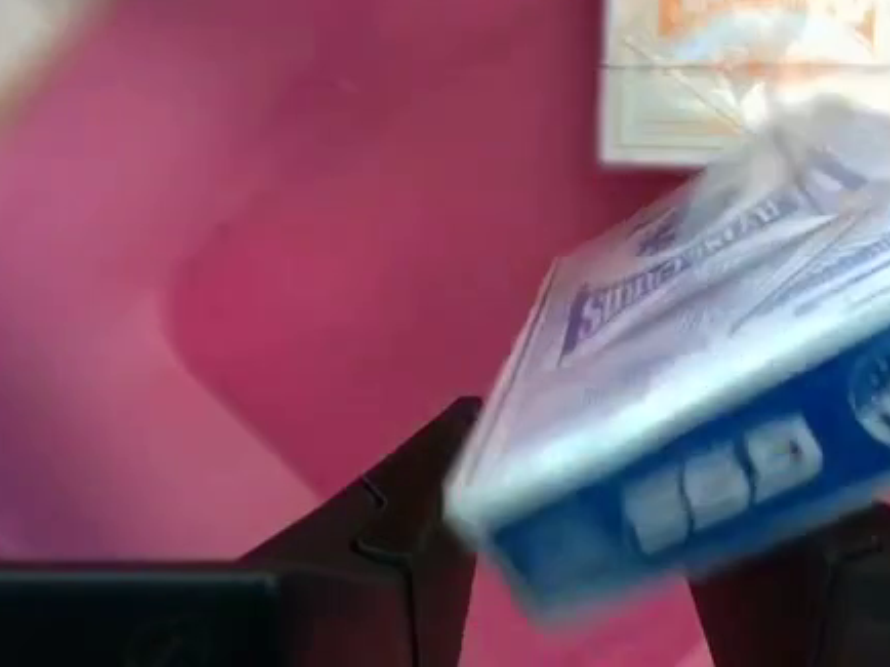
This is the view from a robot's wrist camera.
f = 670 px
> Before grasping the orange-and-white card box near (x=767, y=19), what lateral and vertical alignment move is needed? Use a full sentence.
To center the orange-and-white card box near (x=767, y=19) on the tool axis, the gripper moves 1.6 inches to the right and 2.5 inches up.
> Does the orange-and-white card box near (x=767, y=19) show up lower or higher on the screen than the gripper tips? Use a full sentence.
The orange-and-white card box near (x=767, y=19) is higher in the camera image.
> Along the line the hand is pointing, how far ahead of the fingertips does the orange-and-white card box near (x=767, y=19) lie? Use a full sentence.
For the fingertips to be even with the orange-and-white card box near (x=767, y=19), the arm must advance 2.0 inches.
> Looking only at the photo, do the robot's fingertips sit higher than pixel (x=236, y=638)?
Yes.
